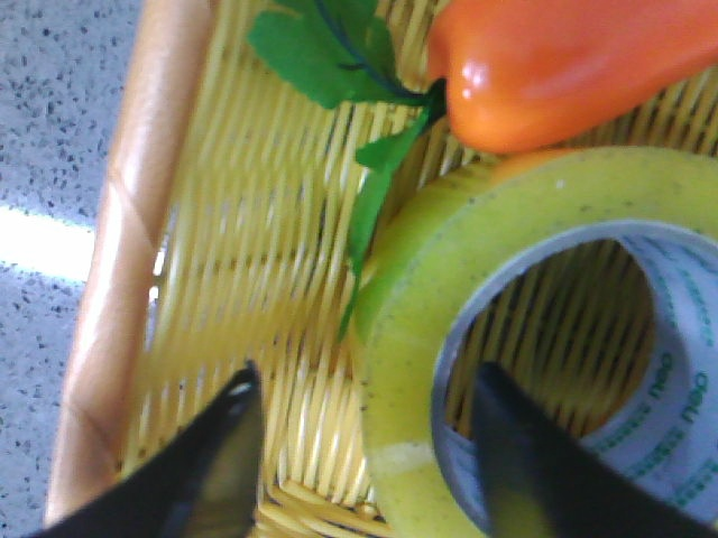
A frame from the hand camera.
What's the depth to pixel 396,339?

11.9 cm.

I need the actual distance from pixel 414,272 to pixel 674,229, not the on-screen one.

5.8 cm.

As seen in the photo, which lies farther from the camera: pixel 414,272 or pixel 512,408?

Pixel 414,272.

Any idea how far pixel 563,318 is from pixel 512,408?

8.9 cm.

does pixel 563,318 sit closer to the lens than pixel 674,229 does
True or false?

False.

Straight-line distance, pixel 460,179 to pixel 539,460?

7.9 cm.

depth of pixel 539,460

8.2 cm.

